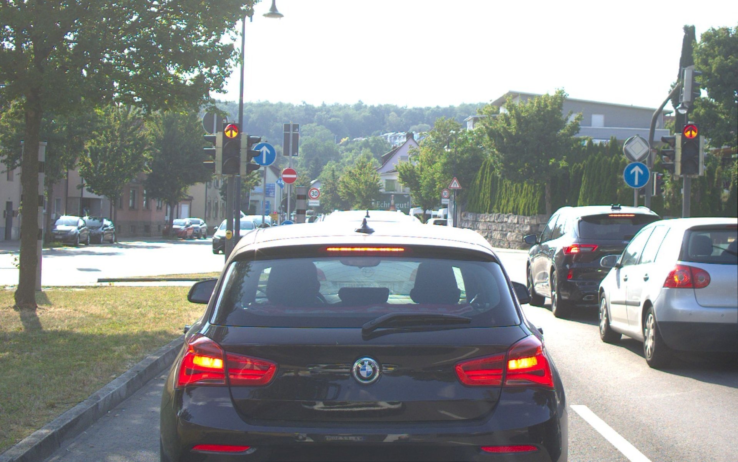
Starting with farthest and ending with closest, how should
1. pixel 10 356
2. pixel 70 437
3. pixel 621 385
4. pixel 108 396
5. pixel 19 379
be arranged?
pixel 10 356, pixel 621 385, pixel 19 379, pixel 108 396, pixel 70 437

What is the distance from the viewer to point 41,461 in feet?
24.6

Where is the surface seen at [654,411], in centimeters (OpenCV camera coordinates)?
(223, 142, 1017)

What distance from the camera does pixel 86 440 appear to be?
338 inches

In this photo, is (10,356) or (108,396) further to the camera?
(10,356)

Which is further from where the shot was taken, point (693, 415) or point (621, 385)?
point (621, 385)

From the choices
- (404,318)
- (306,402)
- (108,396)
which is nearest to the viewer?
(306,402)

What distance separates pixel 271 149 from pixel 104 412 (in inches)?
943

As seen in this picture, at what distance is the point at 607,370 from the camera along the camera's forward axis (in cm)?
1271

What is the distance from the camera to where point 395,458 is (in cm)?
505

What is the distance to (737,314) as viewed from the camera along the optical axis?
12102 millimetres

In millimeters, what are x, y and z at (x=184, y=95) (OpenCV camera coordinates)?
(-2384, -1698, 17243)

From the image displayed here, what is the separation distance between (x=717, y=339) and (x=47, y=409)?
6250mm

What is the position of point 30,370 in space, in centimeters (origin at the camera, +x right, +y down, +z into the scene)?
(-290, 124, 1135)

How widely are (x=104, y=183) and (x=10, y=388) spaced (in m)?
69.1

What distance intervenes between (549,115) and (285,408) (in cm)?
5797

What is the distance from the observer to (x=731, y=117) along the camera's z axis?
53268mm

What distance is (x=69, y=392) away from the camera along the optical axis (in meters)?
9.84

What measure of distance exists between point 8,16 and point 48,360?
4.78m

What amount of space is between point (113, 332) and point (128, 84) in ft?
10.8

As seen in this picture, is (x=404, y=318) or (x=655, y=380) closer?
(x=404, y=318)

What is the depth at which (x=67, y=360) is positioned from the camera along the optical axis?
12173mm

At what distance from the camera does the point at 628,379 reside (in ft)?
39.3
